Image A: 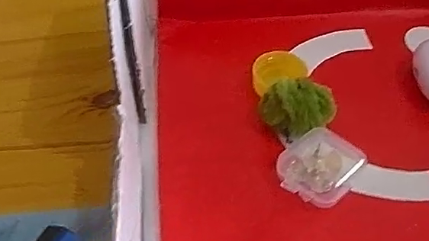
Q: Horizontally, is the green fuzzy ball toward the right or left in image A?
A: right
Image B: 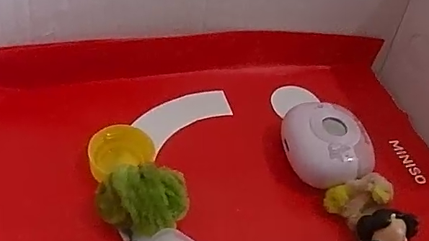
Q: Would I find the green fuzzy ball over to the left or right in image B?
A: left
